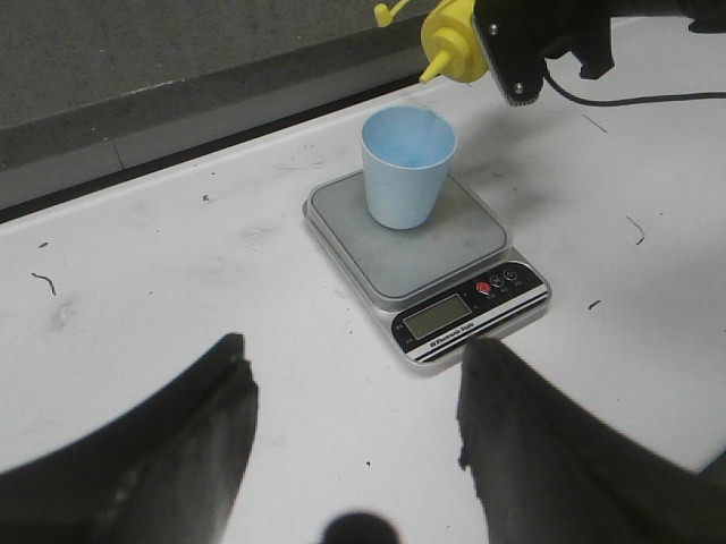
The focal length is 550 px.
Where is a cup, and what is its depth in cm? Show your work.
Location: (410, 144)
Opposite edges: (409, 107), (409, 228)
Span in the image = 228 - 107 = 121 px
True span ≈ 10.0 cm
Distance = focal length · true span / span in the image = 550 · 10.0 / 121 = 45.5 cm
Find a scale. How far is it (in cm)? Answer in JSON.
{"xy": [445, 282], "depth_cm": 45.4}
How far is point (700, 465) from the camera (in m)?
0.395
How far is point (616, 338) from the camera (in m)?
0.461
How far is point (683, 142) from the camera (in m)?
0.633
